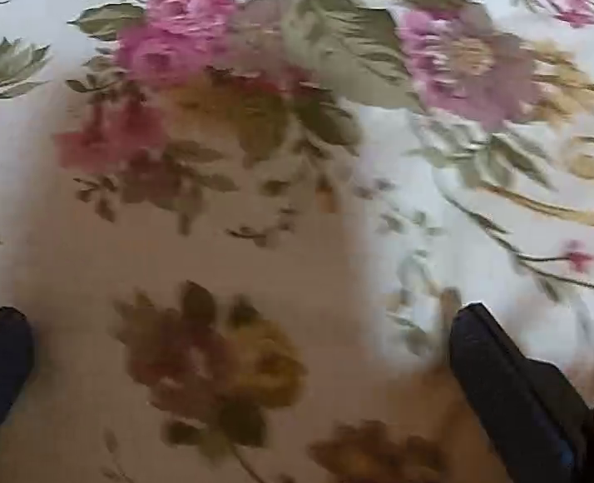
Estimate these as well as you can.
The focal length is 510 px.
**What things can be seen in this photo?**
A pale fabric printed with flowers and leaves, and dark gripper fingers at the left and right edges.

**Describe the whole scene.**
The camera looks down at a pale cloth printed with pink, purple and yellow flowers and green leaves. A broad shadow covers much of the cloth, while the right side is brighter. Dark gripper fingers show at the lower left and lower right, and no loose object lies between them.

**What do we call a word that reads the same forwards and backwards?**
It is called a palindrome, and "level" is an example.

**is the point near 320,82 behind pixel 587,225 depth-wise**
Yes.

